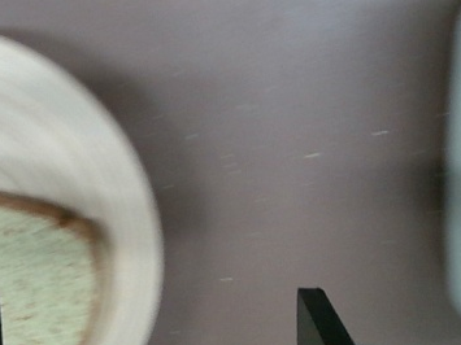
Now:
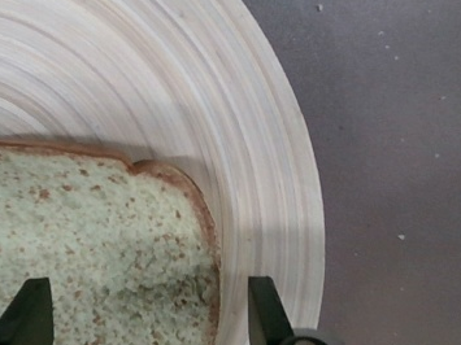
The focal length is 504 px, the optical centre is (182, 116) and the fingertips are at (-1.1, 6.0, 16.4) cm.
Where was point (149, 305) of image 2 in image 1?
[60, 300]
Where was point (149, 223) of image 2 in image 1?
[66, 255]
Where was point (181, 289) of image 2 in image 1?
[79, 294]
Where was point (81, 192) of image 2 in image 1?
[29, 233]
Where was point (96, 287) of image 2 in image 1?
[31, 287]
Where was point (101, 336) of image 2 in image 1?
[30, 314]
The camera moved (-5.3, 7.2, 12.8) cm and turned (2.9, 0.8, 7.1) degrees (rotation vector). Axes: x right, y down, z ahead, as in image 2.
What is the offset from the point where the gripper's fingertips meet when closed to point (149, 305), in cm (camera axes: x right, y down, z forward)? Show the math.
Match in image 1: (60, 300)
Lens distortion: small
Corrected for the turn = (60, 300) rotated by (-2.9, -0.8, -7.1) degrees = (76, 345)
Shift in x = 76 − 149 = -73 px
Pixels from centre = 76 − 182 = -106 px
Depth = (focal length × move right − pixels from centre × move ahead) / shift = (504 × (-5.3) − (-106) × 12.8) / (-73) = (-2671.2 − (-1356.8)) / (-73) = -1314.4 / (-73) = 18.0 cm
Right of the camera = (x − centre x) × depth / focal length = (149 − 182) × 18.0 / 504 = -1.2 cm
Down from the camera = (y − centre y) × depth / focal length = (305 − 116) × 18.0 / 504 = 6.8 cm
Offset = (right, down, depth) − fingertips = (-1.2, 6.8, 18.0) − (-1.1, 6.0, 16.4) = (-0.1, 0.8, 1.6) cm
Between the fingers? maybe
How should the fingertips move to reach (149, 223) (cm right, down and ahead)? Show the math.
Match in image 1: (66, 255)
Lens distortion: small
Corrected for the turn = (66, 255) rotated by (-2.9, -0.8, -7.1) degrees = (77, 297)
Shift in y = 297 − 223 = 74 px
Pixels from centre = 297 − 116 = 181 px
Depth = (focal length × move down − pixels from centre × move ahead) / shift = (504 × 7.2 − 181 × 12.8) / 74 = (3628.8 − 2316.8) / 74 = 1312 / 74 = 17.7 cm
Right of the camera = (x − centre x) × depth / focal length = (149 − 182) × 17.7 / 504 = -1.2 cm
Down from the camera = (y − centre y) × depth / focal length = (223 − 116) × 17.7 / 504 = 3.8 cm
Offset = (right, down, depth) − fingertips = (-1.2, 3.8, 17.7) − (-1.1, 6.0, 16.4) = (-0.1, -2.2, 1.3) cm
Between the fingers? no
